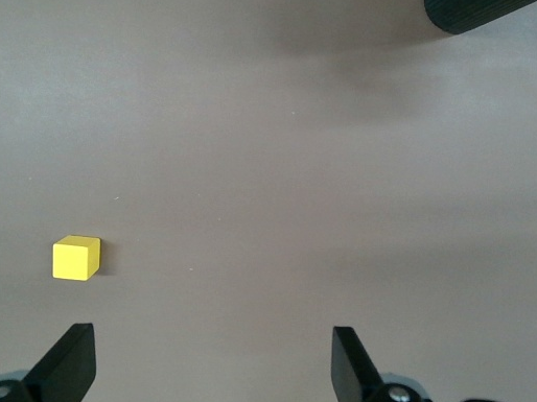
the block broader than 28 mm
Yes.
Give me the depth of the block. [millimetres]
I'd estimate 551 mm.
